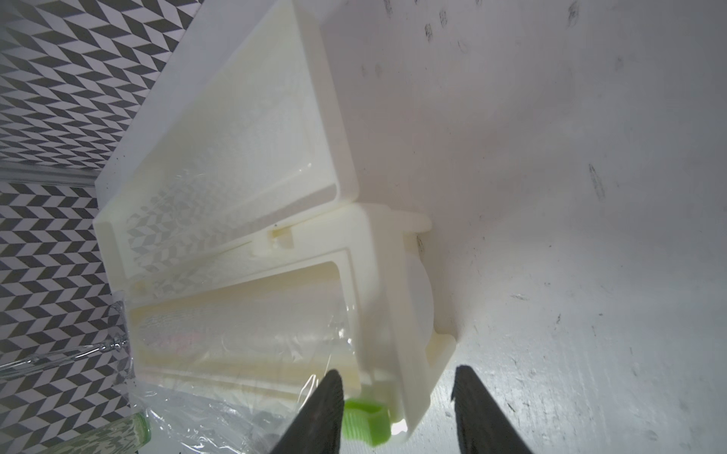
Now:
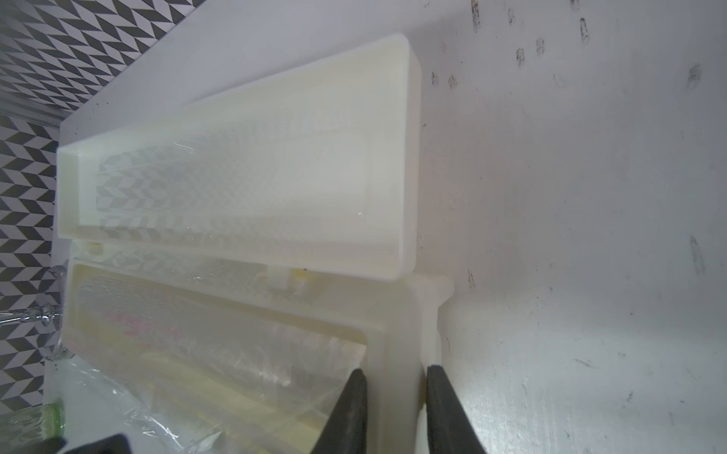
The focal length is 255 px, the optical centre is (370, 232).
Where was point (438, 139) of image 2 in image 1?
[374, 125]
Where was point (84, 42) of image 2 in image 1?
[94, 108]
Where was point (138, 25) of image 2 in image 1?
[131, 82]
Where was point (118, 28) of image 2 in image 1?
[117, 89]
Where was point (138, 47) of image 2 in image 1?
[136, 100]
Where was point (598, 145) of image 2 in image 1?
[503, 98]
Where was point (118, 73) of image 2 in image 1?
[127, 127]
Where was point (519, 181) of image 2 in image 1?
[444, 147]
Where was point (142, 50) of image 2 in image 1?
[140, 102]
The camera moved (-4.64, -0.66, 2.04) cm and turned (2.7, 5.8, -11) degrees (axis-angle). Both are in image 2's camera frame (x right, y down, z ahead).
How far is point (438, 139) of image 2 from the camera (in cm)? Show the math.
Same point in image 1: (374, 125)
Lens distortion: small, but non-square pixels can throw off triangulation
Depth by eye ~ 16.3 cm
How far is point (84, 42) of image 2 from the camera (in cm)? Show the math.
Same point in image 1: (94, 108)
Lens distortion: small, but non-square pixels can throw off triangulation
Depth by eye ~ 37.2 cm
